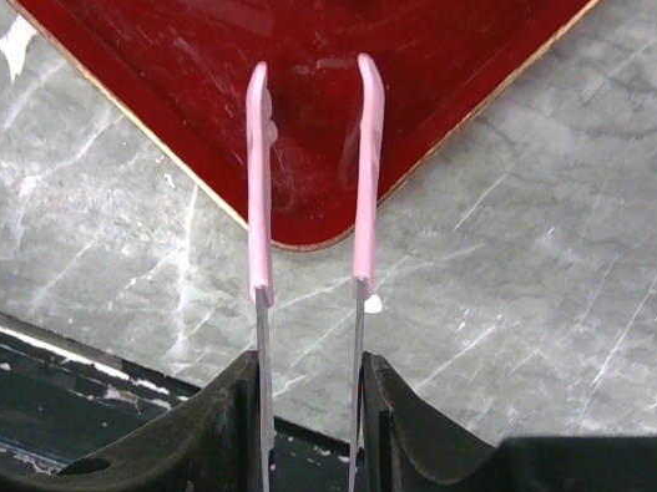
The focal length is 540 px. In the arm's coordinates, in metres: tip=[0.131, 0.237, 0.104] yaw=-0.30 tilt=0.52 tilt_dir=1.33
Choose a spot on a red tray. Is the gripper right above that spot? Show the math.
Red tray: pixel (168, 52)
Where the gripper would land: (331, 263)
Gap right in the image ≈ -0.062 m
Gap up in the image ≈ 0.086 m
Image right, in the arm's axes = (cos(yaw), sin(yaw)) = (cos(-0.30), sin(-0.30)) = (0.955, -0.296)
Image up, in the arm's axes = (-sin(yaw), cos(yaw)) = (0.296, 0.955)
Move = gap right × image right + gap up × image up = -0.062 × (0.955, -0.296) + 0.086 × (0.296, 0.955) = (-0.034, 0.100) m
Goal = tip + move = (0.131, 0.237) + (-0.034, 0.100) = (0.097, 0.337) m
Distance to move = √((-0.034)² + 0.100²) = 0.106 m
Lined up (within 0.02 m)? 0.106 ≥ 0.02, so no
